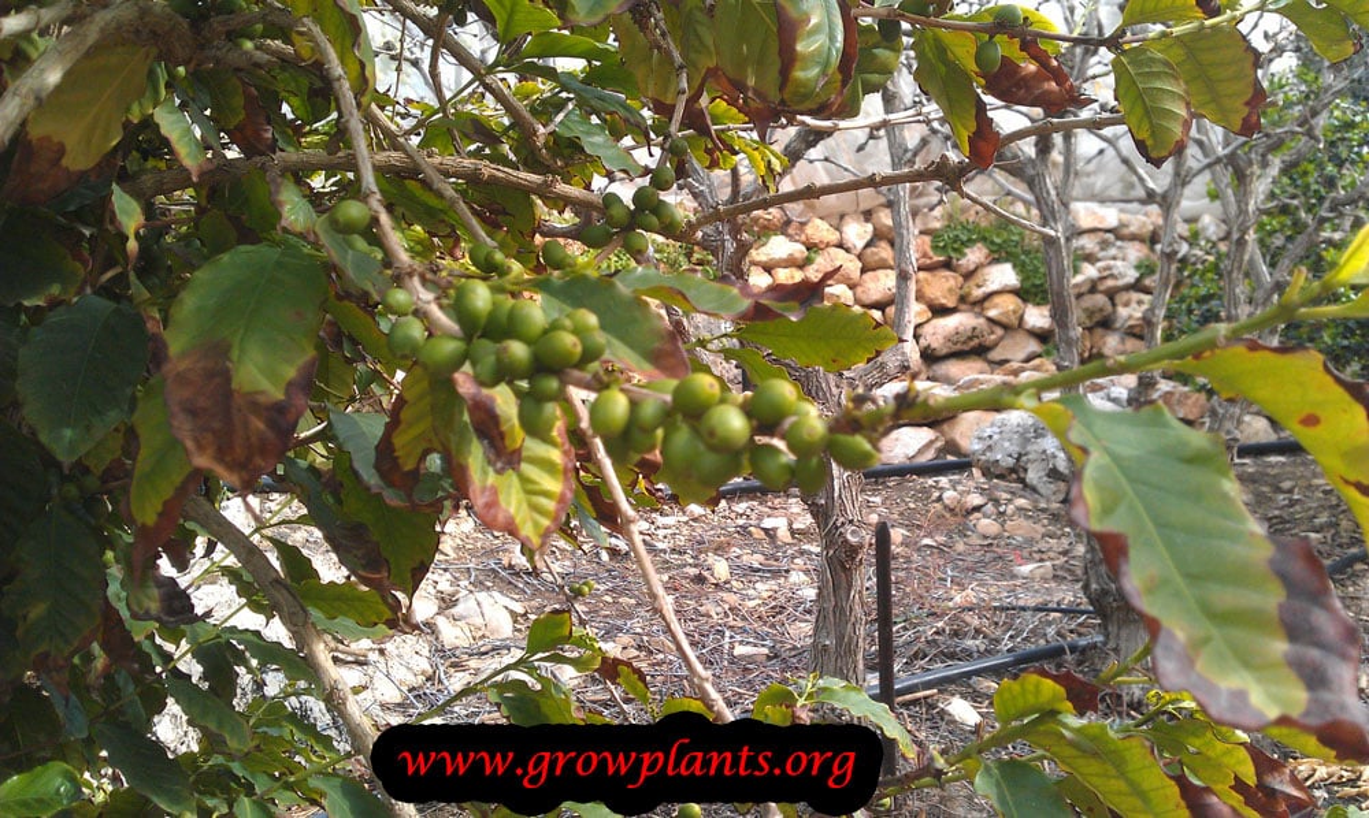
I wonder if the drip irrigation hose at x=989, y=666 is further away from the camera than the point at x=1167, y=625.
yes
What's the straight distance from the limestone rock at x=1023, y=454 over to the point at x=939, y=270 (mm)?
2145 millimeters
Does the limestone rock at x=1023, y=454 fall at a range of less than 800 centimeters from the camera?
yes
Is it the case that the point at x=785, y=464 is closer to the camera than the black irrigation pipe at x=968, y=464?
yes
